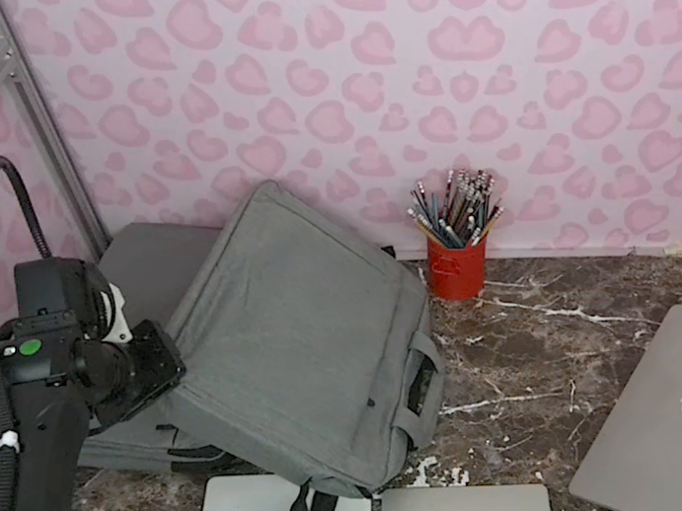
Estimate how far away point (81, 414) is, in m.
0.549
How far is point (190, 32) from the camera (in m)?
0.972
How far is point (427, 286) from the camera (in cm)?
118.7
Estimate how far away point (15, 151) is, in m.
1.019
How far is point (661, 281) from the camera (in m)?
1.205
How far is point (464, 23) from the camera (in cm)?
97.5
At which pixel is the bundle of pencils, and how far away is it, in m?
(458, 217), 1.113 m
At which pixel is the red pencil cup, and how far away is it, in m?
(456, 272), 1.122 m
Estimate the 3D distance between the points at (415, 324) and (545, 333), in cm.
20.7
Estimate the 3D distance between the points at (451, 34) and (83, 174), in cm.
60.5
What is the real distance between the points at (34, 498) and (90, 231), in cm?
81.9
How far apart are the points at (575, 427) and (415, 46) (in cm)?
56.5
